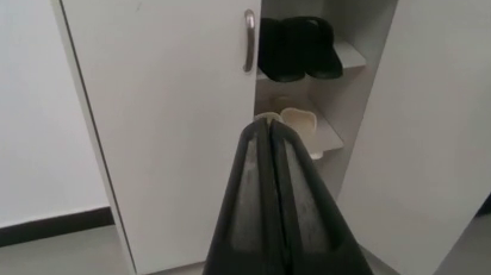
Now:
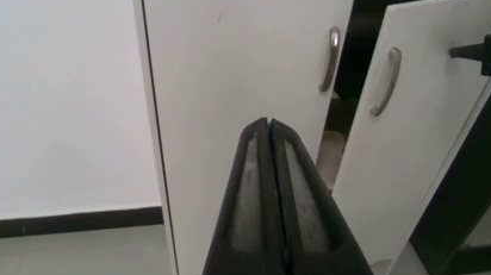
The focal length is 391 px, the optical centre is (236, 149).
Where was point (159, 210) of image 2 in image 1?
[108, 210]
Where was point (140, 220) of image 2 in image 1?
[90, 223]
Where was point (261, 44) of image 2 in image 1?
[182, 31]
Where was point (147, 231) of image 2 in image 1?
[99, 233]
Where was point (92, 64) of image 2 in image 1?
[24, 68]
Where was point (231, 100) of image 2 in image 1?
[161, 87]
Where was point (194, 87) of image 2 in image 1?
[123, 77]
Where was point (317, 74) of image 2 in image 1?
[239, 55]
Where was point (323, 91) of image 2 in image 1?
[247, 71]
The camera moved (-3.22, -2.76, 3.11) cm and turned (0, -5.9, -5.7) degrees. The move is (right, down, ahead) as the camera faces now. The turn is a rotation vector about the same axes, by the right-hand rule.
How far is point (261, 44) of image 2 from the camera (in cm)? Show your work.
In image 1: (182, 31)
Lens distortion: small
With the camera's turn undone = (182, 31) rotated by (0, 5.9, 5.7) degrees = (234, 29)
Parallax in x = 234 - 261 = -27 px
Pixels from centre = 234 - 236 = -2 px
Depth = (focal length * move right - pixels from centre * move ahead) / parallax = (391 * (-3.22) - (-2) * 3.11) / (-27) = (-1259.02 - (-6.22)) / (-27) = -1252.8 / (-27) = 46.4 cm
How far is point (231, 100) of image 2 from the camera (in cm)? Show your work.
In image 1: (161, 87)
Lens distortion: small
With the camera's turn undone = (161, 87) rotated by (0, 5.9, 5.7) degrees = (208, 83)
Parallax in x = 208 - 231 = -23 px
Pixels from centre = 208 - 236 = -28 px
Depth = (focal length * move right - pixels from centre * move ahead) / parallax = (391 * (-3.22) - (-28) * 3.11) / (-23) = (-1259.02 - (-87.08)) / (-23) = -1171.94 / (-23) = 51.0 cm
